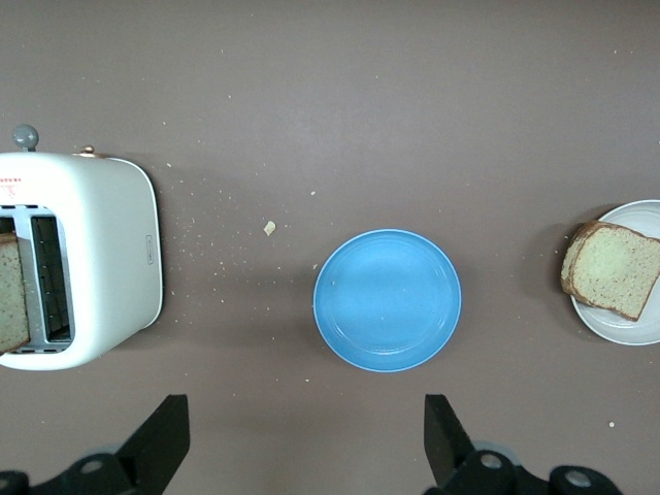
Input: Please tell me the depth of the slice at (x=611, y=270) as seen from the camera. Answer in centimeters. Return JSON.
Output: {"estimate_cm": 51.4}
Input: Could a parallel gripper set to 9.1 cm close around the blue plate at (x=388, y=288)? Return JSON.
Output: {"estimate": false}
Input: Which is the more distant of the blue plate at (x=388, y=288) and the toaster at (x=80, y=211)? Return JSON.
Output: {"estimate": "blue plate"}
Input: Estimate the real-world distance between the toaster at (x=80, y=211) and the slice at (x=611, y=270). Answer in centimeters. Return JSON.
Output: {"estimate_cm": 62.2}
